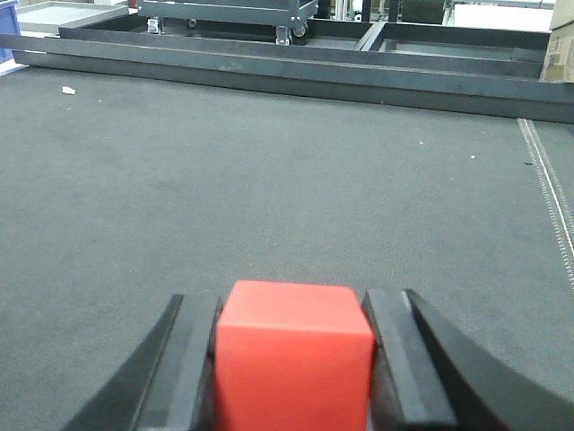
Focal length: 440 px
From the lens, the spot at pixel column 204, row 375 is about 84 mm away.
The estimated depth of the magnetic block at column 295, row 355 from the camera is 92 mm.
The spot at pixel column 17, row 375 lies at roughly 401 mm from the camera.
In terms of distance to the camera, between the spot at pixel column 23, row 264 and the spot at pixel column 447, row 45 the larger belongs to the spot at pixel column 447, row 45.
In this image, the depth of the spot at pixel column 519, row 206 is roughly 640 mm.
The scene depth at the spot at pixel column 149, row 176 is 714 mm.
